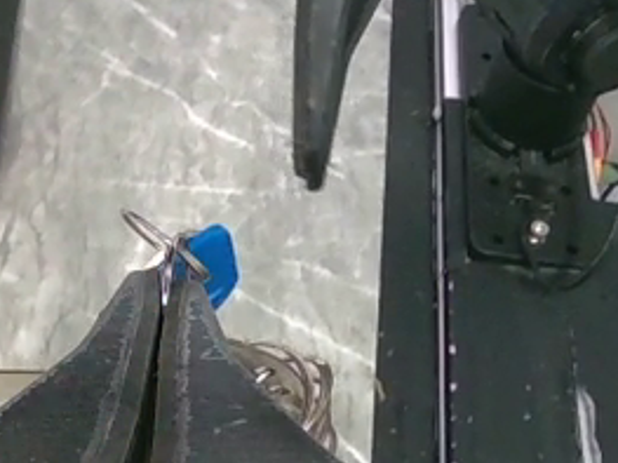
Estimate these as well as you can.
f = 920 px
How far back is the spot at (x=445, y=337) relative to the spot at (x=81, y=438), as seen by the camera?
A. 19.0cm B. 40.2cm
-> B
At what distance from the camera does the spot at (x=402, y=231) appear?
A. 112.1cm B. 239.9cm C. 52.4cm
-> C
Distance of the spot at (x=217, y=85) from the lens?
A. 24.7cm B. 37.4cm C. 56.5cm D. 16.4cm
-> C
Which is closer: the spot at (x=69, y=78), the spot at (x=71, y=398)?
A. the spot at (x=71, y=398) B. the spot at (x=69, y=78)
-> A
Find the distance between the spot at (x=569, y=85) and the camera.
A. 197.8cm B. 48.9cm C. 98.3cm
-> B
